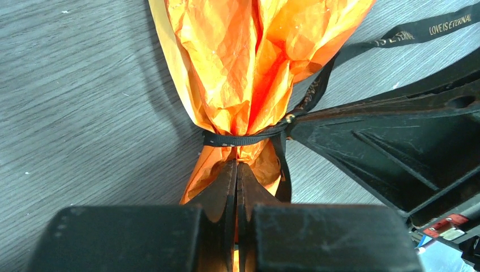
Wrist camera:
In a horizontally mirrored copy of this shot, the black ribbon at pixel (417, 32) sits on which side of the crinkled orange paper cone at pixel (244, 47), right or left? Left.
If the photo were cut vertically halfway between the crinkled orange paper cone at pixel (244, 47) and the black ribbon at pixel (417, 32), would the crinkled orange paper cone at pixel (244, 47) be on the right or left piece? Left.
